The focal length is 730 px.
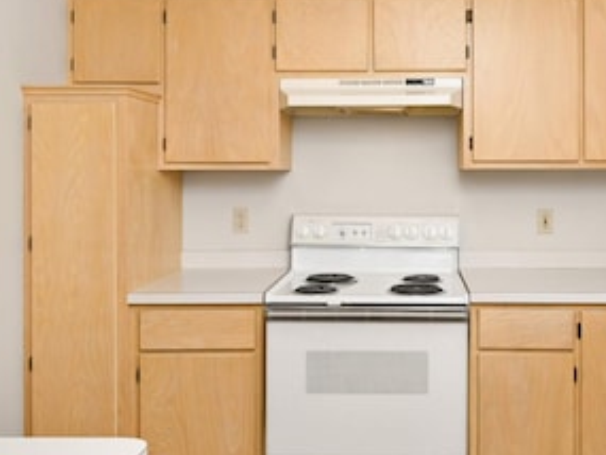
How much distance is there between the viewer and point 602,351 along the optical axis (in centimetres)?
261

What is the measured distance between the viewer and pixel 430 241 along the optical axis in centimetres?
322

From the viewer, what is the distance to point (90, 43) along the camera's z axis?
3.15 metres

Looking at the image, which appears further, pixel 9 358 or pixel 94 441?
pixel 9 358

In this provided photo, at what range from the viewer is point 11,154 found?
2.68 meters

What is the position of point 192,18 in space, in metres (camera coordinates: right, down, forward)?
(-0.45, -0.87, 3.06)

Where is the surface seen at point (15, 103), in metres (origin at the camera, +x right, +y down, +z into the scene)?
(-0.99, -0.45, 2.71)

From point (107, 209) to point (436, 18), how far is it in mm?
1474

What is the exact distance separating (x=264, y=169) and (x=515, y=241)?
1169 mm

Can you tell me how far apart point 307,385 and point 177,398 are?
19.3 inches

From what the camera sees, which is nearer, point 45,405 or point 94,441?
point 94,441

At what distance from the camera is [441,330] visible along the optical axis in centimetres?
266

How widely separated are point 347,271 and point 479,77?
1037 mm

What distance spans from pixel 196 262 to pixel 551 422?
1.69m

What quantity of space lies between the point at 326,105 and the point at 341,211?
0.59 meters

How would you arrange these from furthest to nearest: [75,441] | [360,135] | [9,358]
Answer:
[360,135] > [9,358] > [75,441]

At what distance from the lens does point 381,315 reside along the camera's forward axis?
267 centimetres

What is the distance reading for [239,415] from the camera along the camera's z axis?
9.32 ft

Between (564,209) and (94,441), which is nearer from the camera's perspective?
(94,441)

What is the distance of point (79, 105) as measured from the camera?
8.92 ft

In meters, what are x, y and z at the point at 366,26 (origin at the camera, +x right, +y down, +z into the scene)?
(0.27, -0.83, 2.96)

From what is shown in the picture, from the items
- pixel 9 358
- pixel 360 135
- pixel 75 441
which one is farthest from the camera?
pixel 360 135

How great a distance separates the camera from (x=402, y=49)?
9.65 ft
